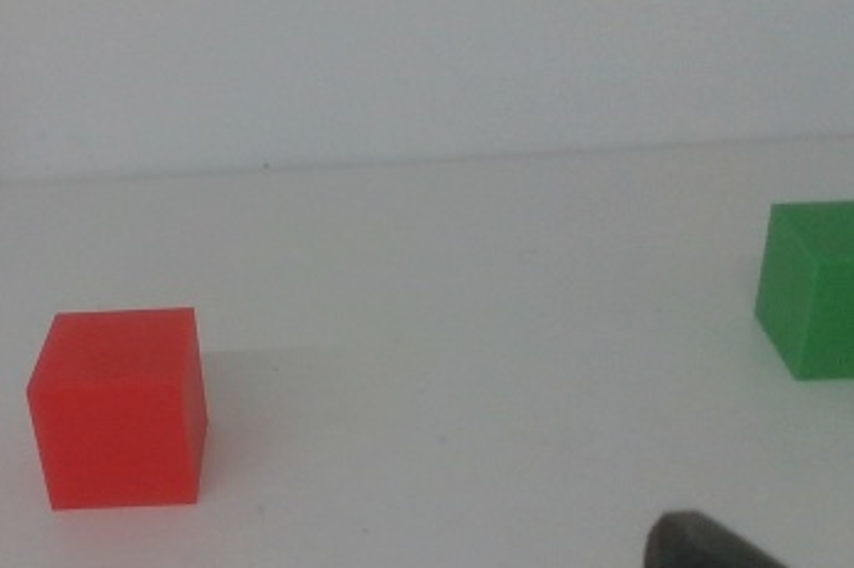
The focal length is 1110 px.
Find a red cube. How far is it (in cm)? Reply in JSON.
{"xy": [116, 397], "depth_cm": 36.3}
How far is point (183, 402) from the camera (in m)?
0.370
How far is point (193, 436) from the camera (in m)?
0.395
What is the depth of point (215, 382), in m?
0.461
